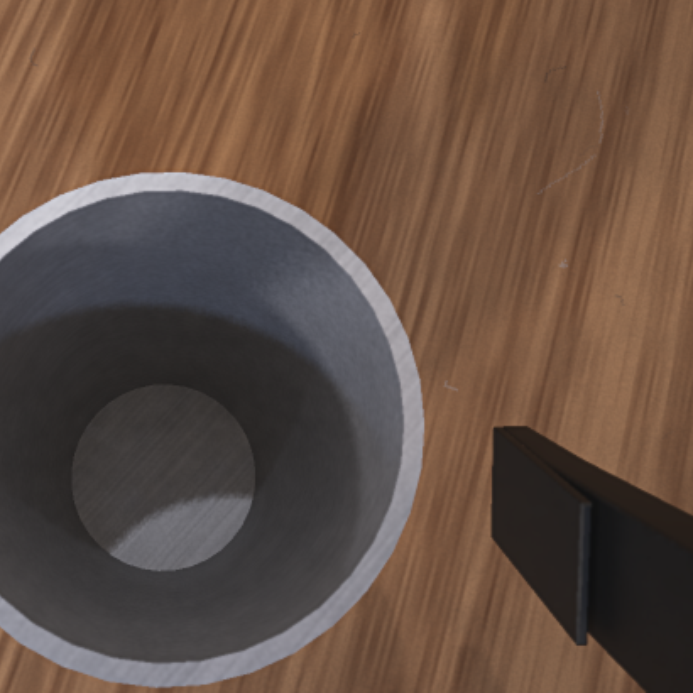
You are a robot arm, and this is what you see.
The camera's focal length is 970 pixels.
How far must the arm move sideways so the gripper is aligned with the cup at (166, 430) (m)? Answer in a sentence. For the fingers to line up with the cup at (166, 430), the hand should shift 0.011 metres left.
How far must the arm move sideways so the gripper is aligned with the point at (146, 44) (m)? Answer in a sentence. For the fingers to line up with the point at (146, 44), the hand should shift 0.018 metres left.
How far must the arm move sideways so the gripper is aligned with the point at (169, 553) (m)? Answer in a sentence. For the fingers to line up with the point at (169, 553), the hand should shift 0.010 metres left.
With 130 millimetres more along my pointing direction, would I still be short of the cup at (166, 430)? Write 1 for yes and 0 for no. 0
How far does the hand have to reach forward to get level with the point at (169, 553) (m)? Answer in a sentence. Looking down the gripper's axis, the fingertips are behind the point at (169, 553) by 0.080 metres.
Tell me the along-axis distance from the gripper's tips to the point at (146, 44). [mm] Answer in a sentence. Looking down the gripper's axis, the fingertips are behind the point at (146, 44) by 137 millimetres.
